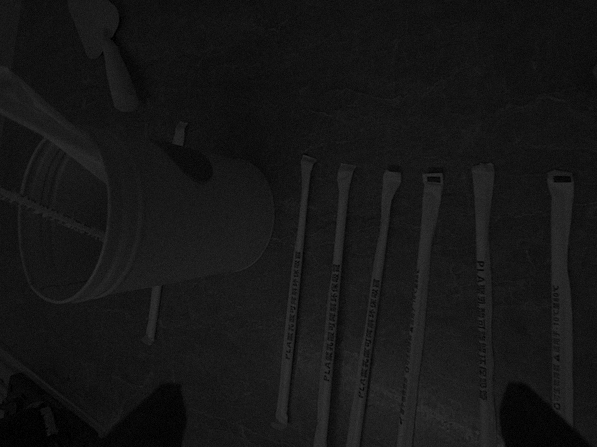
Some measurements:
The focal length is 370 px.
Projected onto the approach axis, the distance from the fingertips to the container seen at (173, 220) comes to 0.154 metres.
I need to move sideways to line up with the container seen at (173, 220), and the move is 0.113 metres left.
